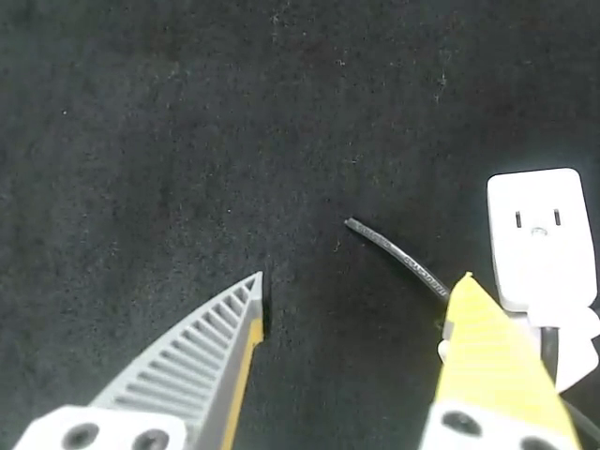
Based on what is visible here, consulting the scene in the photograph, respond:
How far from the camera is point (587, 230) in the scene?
0.144m

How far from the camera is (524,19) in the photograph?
0.180 meters

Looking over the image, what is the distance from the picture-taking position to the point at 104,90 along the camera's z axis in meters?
0.171

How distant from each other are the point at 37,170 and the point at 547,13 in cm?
21.9

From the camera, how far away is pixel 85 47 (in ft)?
0.565

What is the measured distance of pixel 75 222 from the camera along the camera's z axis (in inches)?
6.53

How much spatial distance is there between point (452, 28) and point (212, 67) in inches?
3.96

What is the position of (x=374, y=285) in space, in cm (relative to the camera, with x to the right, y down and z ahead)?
(3.3, 2.6, 16.8)

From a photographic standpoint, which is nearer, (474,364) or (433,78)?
(474,364)

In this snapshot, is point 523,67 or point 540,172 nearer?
point 540,172

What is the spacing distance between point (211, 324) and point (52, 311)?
3.61 inches

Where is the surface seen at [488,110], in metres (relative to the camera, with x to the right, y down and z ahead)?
(0.082, -0.045, 0.176)

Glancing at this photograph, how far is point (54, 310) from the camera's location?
0.536ft

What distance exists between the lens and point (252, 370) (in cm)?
16.4

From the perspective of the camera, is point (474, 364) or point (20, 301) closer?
point (474, 364)

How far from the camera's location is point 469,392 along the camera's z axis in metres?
0.085

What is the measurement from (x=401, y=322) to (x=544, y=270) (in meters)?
0.053

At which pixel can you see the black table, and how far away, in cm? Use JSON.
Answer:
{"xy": [187, 142], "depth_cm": 17.0}
